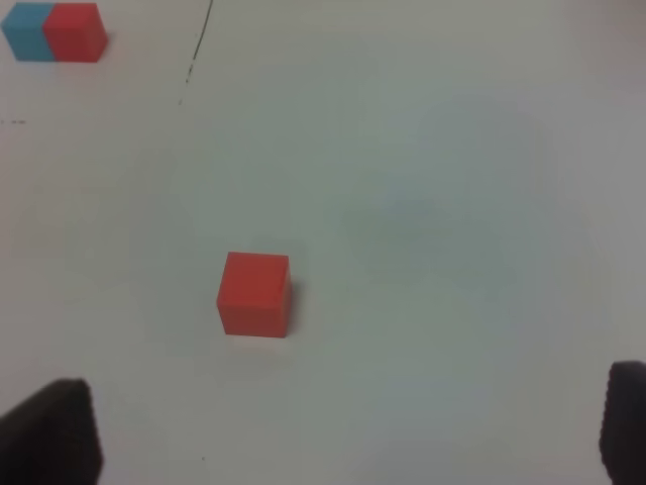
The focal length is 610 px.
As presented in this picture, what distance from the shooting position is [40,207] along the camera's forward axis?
402mm

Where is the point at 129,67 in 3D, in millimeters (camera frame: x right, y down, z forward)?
(-157, -142, 499)

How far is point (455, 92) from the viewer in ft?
1.577

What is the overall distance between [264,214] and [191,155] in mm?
78

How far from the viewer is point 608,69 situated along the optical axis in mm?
502

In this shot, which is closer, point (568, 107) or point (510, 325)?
point (510, 325)

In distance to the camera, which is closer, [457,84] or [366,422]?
[366,422]

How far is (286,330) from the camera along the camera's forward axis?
0.342 m

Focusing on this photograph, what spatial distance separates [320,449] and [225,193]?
184mm

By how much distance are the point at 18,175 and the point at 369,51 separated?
0.286 m

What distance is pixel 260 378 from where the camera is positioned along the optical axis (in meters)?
0.326

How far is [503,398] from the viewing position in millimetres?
320

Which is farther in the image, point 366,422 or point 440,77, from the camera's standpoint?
point 440,77

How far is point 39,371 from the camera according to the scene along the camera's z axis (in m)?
0.329

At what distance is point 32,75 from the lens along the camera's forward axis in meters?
0.491

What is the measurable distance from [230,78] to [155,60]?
0.219 feet

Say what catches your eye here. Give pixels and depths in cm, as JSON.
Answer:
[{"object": "template", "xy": [56, 30], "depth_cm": 48.1}, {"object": "red cube", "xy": [254, 293], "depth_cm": 32.4}]

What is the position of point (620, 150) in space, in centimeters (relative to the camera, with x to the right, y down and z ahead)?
(20.9, -6.6, 44.1)
